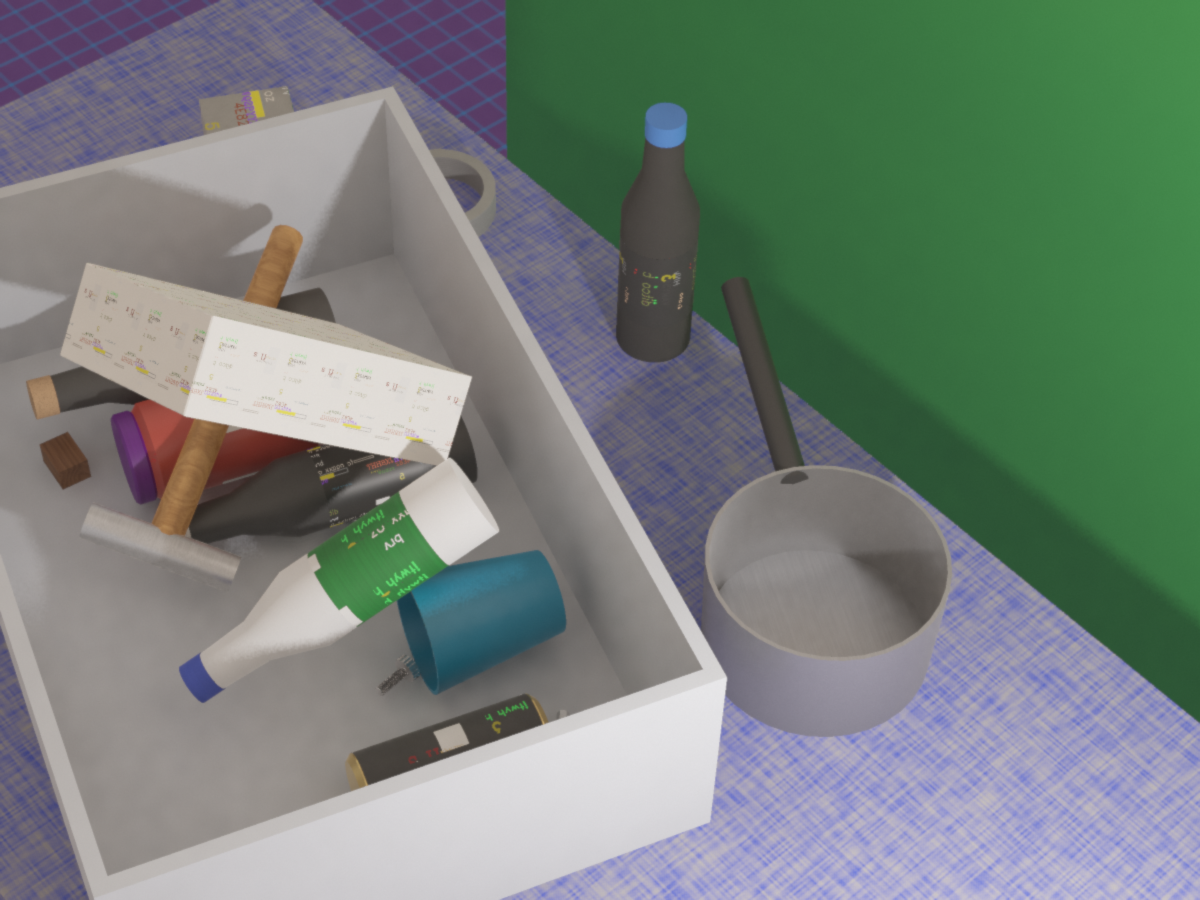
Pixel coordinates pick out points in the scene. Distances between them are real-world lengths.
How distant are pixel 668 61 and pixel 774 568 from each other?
71.5 centimetres

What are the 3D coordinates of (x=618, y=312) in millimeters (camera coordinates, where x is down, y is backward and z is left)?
(-109, -1801, -15)

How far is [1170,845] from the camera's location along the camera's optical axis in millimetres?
1536

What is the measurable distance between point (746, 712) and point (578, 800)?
19.4 centimetres

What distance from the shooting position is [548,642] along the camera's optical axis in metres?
1.629

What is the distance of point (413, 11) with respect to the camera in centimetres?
348.1

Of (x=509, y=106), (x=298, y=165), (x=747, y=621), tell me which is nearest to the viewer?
(x=747, y=621)

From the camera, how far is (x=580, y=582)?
163.0 centimetres

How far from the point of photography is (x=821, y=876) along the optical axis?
1.514 m

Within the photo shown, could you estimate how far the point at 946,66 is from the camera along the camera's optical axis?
6.239ft

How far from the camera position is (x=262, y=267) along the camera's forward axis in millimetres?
1727

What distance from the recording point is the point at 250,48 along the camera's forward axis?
2052 mm

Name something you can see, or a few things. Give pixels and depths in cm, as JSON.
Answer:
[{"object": "bottle", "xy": [316, 491], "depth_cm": 164.7}]

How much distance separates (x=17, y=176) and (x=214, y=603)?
0.499 metres

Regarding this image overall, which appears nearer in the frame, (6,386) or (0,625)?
(0,625)

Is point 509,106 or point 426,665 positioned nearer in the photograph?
point 426,665

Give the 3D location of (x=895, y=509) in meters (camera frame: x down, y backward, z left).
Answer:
(0.042, -1.623, -0.210)

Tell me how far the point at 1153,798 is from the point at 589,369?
0.549m
